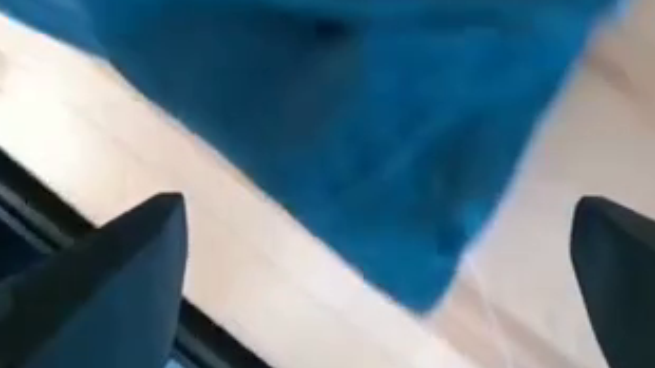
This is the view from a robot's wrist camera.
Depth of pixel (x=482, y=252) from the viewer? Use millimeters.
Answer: Roughly 234 millimeters.
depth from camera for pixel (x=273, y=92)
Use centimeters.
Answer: Roughly 17.3 centimeters.
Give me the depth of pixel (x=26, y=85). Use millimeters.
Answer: Roughly 280 millimeters.
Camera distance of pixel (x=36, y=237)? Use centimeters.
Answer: Roughly 31.1 centimeters.
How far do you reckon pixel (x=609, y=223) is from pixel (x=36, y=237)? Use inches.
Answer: Roughly 10.7 inches.
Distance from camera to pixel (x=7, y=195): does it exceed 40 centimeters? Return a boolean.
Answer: False
